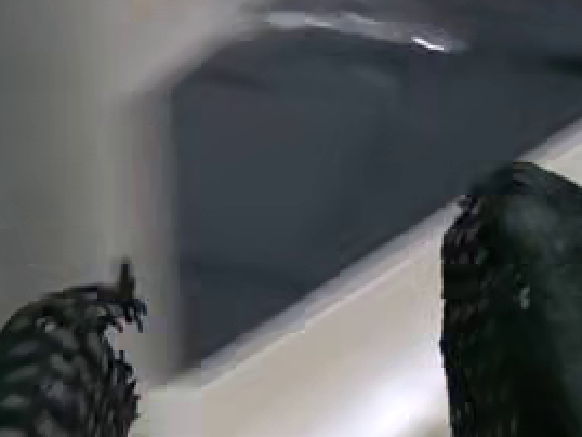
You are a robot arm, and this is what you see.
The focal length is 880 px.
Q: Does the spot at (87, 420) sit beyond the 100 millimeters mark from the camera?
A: No.
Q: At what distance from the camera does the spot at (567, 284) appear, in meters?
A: 0.074 meters.
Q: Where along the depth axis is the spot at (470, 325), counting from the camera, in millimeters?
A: 84 millimeters.
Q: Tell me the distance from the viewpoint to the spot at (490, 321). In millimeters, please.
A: 79 millimeters.
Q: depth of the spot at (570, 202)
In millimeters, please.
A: 85 millimeters.
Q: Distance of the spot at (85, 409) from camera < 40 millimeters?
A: No.
